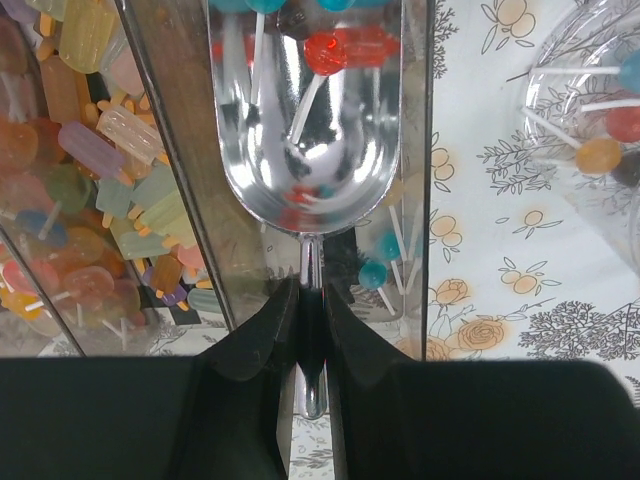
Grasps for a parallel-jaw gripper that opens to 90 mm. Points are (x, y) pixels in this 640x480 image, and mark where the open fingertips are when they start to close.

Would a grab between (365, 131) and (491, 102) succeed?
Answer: Yes

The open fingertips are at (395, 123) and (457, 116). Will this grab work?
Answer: Yes

